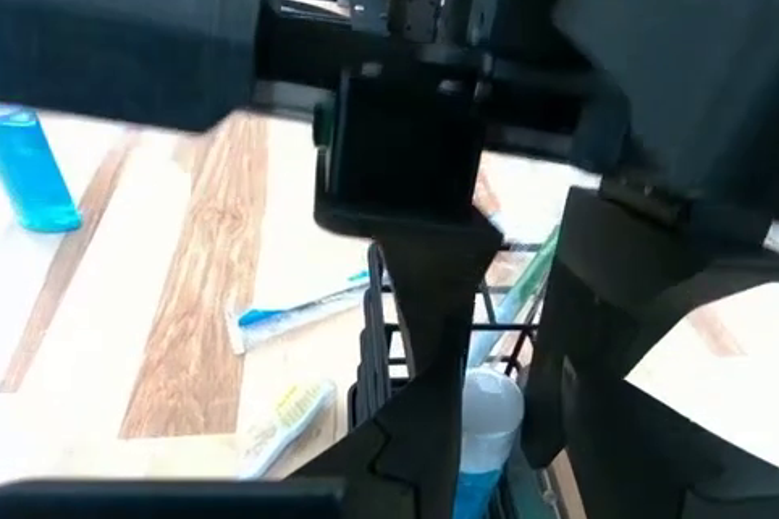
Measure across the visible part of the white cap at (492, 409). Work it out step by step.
Physical size ≈ 2.6 cm
Edges: (489, 470), (494, 370)
Size in the image = √((494 − 489)² + (470 − 370)²) = 100 px
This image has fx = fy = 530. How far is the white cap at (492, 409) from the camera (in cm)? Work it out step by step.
Depth = focal length × physical size ÷ size in the image = 530 × 2.6 ÷ 100 = 13.8 cm
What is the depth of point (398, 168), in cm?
8.6
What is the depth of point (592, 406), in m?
0.083
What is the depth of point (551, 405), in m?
0.134
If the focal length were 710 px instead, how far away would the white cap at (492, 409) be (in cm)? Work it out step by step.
Depth = focal length × physical size ÷ size in the image = 710 × 2.6 ÷ 100 = 18.5 cm
